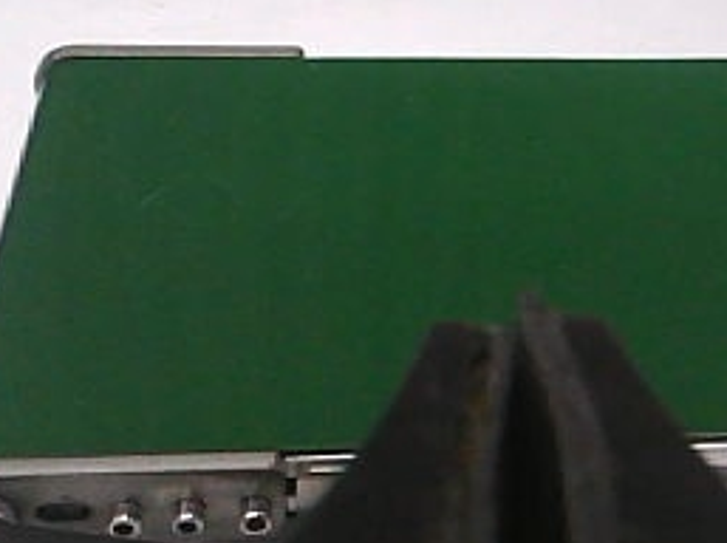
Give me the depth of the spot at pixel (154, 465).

32.4 cm.

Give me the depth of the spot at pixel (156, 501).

32.6 cm.

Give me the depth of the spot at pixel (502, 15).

56.6 cm.

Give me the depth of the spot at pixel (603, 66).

42.8 cm.

